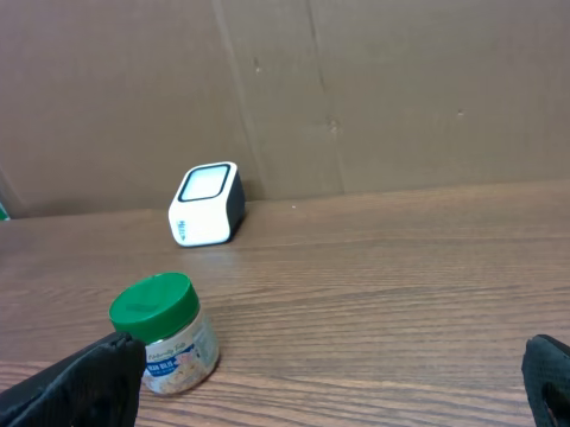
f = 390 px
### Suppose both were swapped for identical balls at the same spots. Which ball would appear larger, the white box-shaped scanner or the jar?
the jar

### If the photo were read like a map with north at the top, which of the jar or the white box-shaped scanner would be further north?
the white box-shaped scanner

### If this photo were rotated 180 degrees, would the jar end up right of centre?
yes

